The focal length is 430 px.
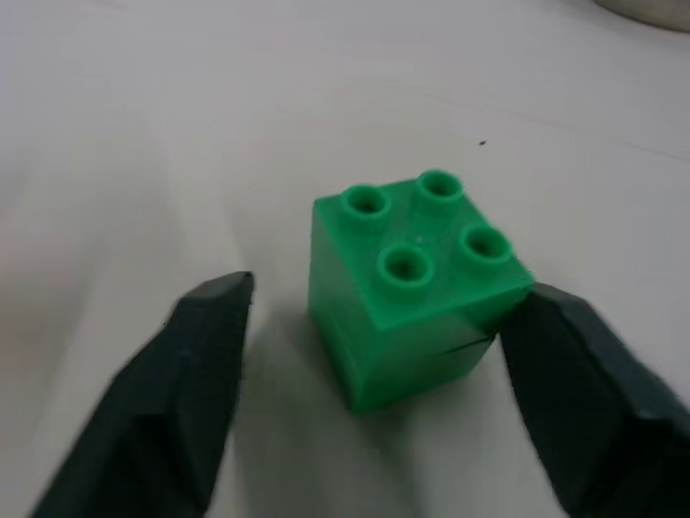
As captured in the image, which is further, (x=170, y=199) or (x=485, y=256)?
(x=170, y=199)

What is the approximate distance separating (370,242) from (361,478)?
4.7cm

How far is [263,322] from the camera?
0.105 metres

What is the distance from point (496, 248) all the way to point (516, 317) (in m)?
0.016

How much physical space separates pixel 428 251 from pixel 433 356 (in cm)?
2.1

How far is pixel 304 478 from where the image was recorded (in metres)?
0.084

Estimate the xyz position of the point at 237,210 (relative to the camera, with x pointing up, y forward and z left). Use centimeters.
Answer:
(1.5, 12.6, 3.2)

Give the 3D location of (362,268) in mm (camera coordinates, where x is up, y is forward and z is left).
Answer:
(-1, 78, -3)

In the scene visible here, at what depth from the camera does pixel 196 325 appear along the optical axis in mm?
69

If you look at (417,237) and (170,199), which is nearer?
(417,237)

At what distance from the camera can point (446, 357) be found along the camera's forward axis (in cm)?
8.8

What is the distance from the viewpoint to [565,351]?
0.071 metres

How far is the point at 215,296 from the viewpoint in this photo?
3.02 inches

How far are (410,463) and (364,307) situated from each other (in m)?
0.038

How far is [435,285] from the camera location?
76 millimetres

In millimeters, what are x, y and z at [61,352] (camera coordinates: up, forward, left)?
(-21, 96, 65)

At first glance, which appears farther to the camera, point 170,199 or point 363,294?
point 170,199

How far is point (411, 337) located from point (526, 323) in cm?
2.5

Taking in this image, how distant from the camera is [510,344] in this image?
0.289ft

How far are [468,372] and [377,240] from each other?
4.1 cm

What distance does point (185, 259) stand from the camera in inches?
4.50
